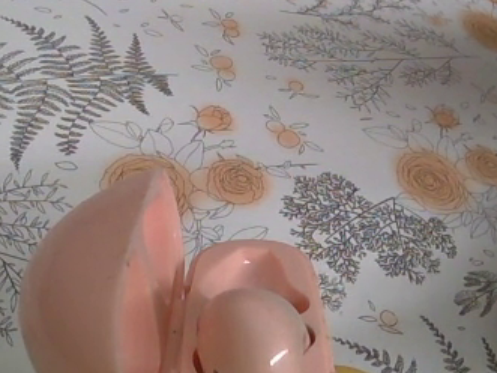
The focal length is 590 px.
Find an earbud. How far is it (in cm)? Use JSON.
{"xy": [253, 333], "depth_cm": 6.5}
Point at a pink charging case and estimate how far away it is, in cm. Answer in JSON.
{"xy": [111, 310], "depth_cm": 6.1}
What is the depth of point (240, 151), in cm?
28.5
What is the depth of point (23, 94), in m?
0.274
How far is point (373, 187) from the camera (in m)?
0.291
